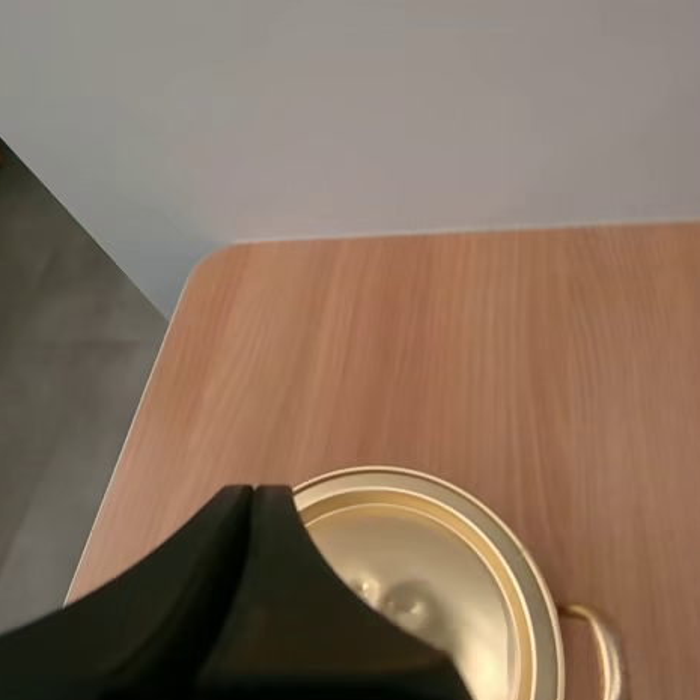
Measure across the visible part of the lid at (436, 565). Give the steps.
Physical size ≈ 14.3 cm
Opposite edges: (340, 471), (562, 688)
Apparent size = √((562 − 340)² + (688 − 471)²) = 310 px
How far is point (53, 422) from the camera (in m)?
1.45
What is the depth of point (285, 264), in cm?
51.8
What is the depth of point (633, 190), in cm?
41.2
